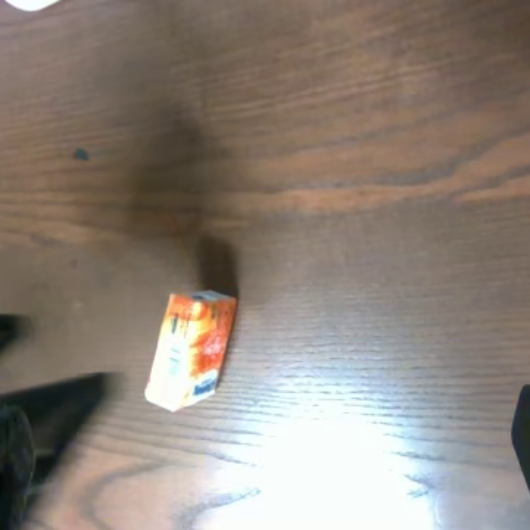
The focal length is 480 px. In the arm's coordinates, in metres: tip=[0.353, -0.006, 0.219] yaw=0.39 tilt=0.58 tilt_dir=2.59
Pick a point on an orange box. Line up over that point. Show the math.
Orange box: pixel (200, 314)
Where the gripper would land: (389, 329)
Error right in the picture ≈ -0.111 m
Error up in the picture ≈ 0.009 m
Picture right, in the arm's axes = (cos(yaw), sin(yaw)) = (cos(0.39), sin(0.39)) = (0.925, 0.380)
Picture up, in the arm's axes = (-sin(yaw), cos(yaw)) = (-0.380, 0.925)
Move = error right * picture right + error up * picture up = -0.111 * (0.925, 0.380) + 0.009 * (-0.380, 0.925) = (-0.106, -0.034) m
New position = tip + move = (0.353, -0.006) + (-0.106, -0.034) = (0.247, -0.040) m
Length of the move = sqrt((-0.106)^2 + (-0.034)^2) = 0.111 m
Lined up before moving (within 0.02 m)? 0.111 >= 0.02, so no
